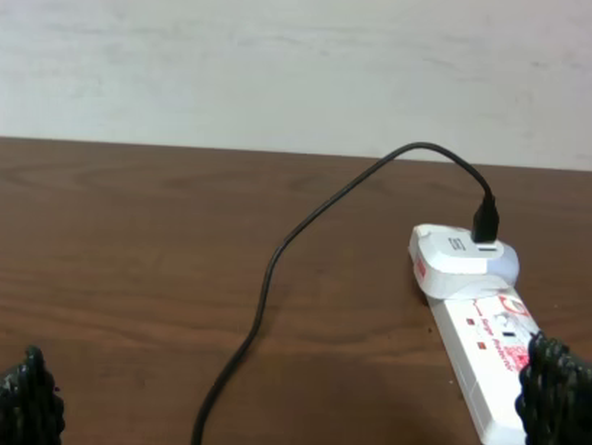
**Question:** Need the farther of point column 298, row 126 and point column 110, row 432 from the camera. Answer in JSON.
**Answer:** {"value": "point column 298, row 126"}

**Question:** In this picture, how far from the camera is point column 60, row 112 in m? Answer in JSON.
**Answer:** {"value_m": 0.584}

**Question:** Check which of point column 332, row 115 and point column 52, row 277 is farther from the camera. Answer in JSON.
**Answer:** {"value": "point column 332, row 115"}

